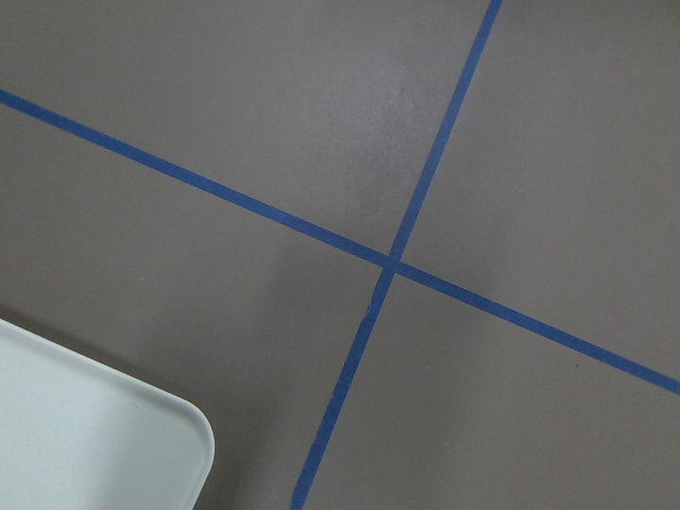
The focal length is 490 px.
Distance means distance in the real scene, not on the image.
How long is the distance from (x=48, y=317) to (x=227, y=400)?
0.140 meters

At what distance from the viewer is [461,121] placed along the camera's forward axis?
420 mm

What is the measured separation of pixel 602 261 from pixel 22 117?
47.6 cm

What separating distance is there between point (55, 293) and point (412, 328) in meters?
0.261

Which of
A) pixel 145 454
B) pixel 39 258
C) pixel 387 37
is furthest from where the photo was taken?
pixel 387 37

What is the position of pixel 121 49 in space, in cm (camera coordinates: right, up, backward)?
(-17.8, 16.6, -39.9)

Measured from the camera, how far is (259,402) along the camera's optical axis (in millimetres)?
349

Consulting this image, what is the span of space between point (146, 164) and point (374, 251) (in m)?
0.189

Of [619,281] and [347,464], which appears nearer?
[347,464]

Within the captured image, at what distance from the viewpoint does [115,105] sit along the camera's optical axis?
387mm

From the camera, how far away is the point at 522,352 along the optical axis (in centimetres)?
38.0

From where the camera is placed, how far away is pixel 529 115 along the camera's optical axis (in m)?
0.429

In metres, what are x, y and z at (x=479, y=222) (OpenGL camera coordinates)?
(0.114, 0.025, -0.400)

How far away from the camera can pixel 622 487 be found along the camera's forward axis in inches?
14.36

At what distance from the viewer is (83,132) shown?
378 mm

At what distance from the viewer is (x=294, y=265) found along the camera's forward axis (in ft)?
1.229

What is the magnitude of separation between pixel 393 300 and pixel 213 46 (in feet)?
0.845

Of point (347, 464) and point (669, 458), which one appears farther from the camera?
point (669, 458)

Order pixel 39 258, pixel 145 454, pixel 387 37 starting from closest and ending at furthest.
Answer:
pixel 145 454, pixel 39 258, pixel 387 37

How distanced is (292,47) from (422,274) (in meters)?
0.221

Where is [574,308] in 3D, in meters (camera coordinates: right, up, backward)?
(0.187, -0.044, -0.392)

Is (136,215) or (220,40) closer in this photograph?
(136,215)

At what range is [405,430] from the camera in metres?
0.356
